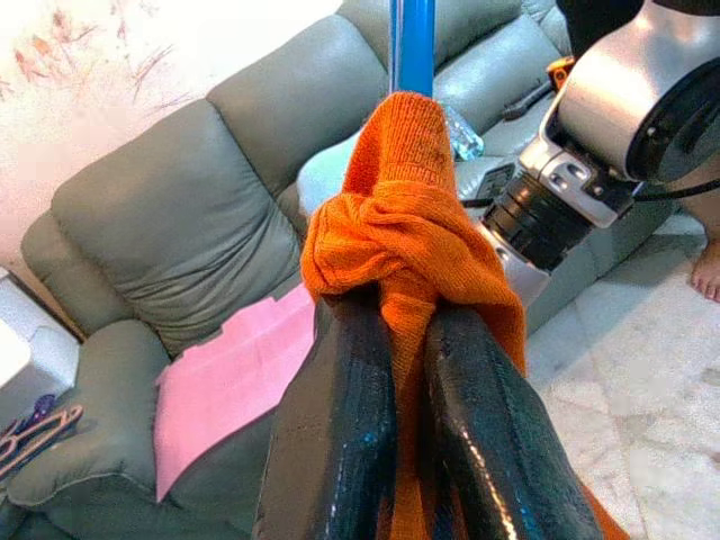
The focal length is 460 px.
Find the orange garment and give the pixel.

(405,226)

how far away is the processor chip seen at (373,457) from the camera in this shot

No processor chip in view.

